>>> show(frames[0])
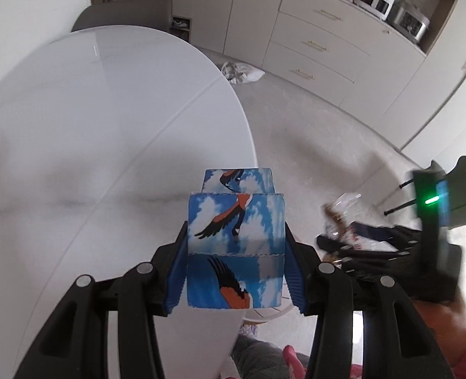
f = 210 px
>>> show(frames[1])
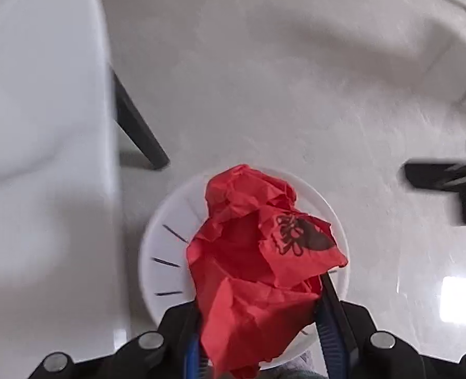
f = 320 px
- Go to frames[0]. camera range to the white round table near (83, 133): 0.290m
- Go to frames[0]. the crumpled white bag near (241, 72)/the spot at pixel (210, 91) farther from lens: The crumpled white bag near (241, 72)
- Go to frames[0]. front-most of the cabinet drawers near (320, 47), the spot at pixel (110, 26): The spot at pixel (110, 26)
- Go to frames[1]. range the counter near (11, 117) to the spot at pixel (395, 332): 0.998m
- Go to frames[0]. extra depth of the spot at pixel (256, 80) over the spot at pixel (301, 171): 0.354m
